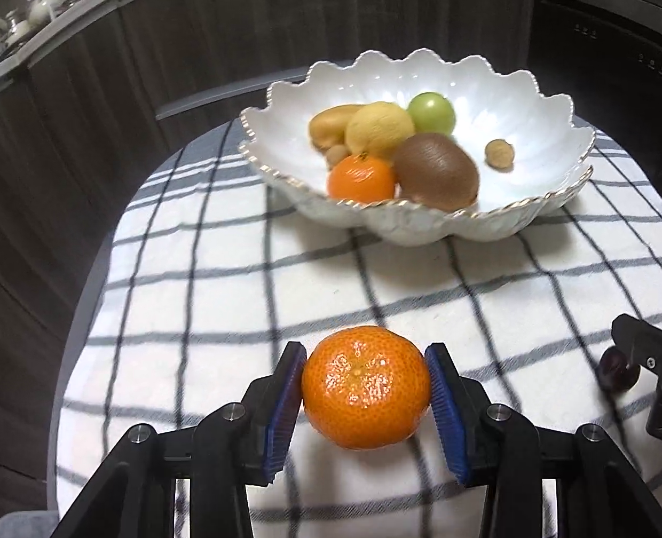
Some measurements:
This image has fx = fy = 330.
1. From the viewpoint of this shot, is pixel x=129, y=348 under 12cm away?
Nope
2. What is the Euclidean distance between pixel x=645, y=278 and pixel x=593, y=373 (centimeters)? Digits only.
10.6
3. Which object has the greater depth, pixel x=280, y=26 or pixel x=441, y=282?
pixel x=280, y=26
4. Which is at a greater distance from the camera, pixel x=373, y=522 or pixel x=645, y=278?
pixel x=645, y=278
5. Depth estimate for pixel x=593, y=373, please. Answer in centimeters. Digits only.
13.6
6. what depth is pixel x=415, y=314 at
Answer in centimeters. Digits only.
18.5
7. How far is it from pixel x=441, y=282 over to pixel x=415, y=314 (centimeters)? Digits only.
3.0
